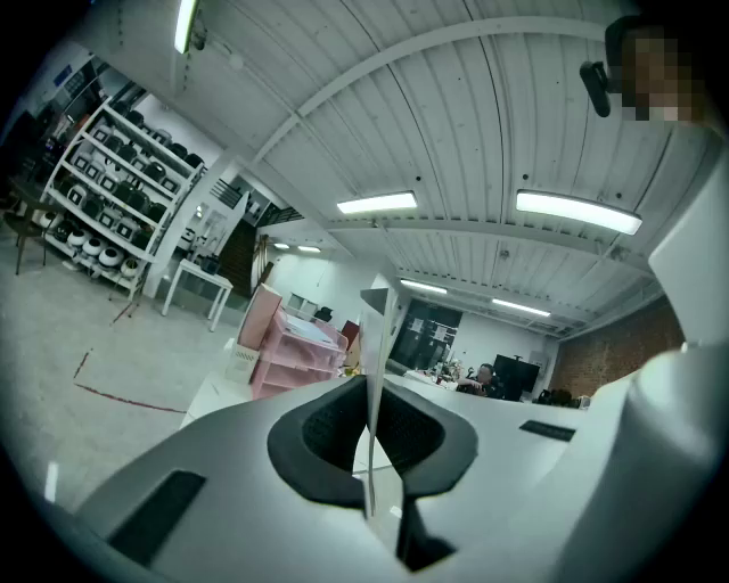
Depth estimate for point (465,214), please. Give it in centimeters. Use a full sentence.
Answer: The camera is separated from point (465,214) by 198.6 cm.
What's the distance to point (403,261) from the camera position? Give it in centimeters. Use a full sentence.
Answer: From the lens, point (403,261) is about 412.0 cm away.
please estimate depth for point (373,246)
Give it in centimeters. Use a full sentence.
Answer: Point (373,246) has a depth from the camera of 407.0 cm.
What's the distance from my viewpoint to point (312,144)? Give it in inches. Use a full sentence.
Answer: Point (312,144) is at a depth of 71.4 in.
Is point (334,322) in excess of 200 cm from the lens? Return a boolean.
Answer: true
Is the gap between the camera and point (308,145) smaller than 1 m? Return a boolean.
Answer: false
